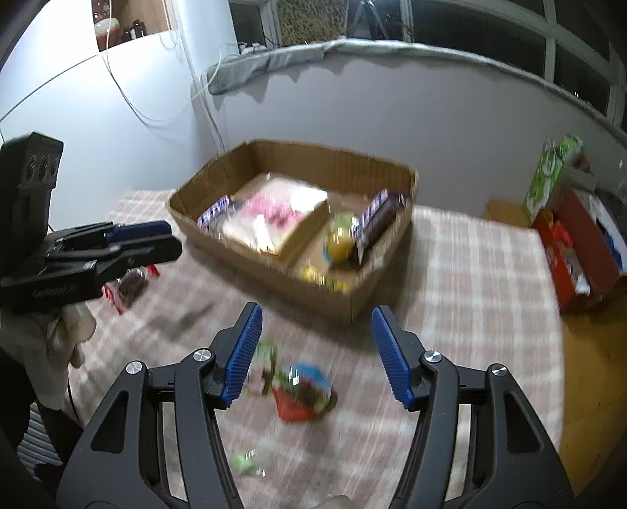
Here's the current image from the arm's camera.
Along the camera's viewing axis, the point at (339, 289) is 0.148 meters out.
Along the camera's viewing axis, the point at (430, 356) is 0.074 meters out.
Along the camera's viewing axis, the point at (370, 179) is 0.270 meters out.
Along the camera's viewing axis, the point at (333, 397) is 0.156 meters out.
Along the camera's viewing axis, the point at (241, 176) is 0.348 meters out.
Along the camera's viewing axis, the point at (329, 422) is 0.142 meters out.
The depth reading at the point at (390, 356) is 0.087 meters.
